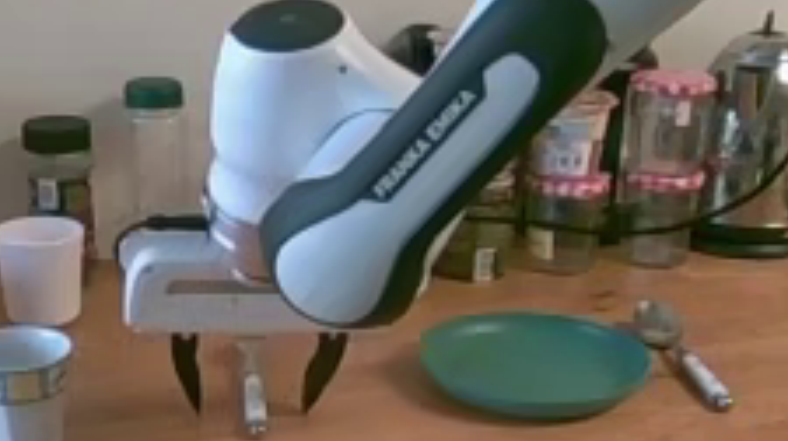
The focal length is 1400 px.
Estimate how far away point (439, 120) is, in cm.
71.6
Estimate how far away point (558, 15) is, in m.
0.668
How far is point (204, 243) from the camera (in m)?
0.965
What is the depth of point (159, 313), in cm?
99.4
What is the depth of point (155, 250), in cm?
95.8
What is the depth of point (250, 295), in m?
0.986
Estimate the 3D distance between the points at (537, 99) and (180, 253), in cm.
33.0
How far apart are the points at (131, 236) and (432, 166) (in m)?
0.288
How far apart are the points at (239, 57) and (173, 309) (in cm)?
21.8
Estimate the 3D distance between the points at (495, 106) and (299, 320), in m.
0.329
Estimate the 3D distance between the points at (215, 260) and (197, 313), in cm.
5.1
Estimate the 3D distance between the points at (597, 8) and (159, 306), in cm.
41.2
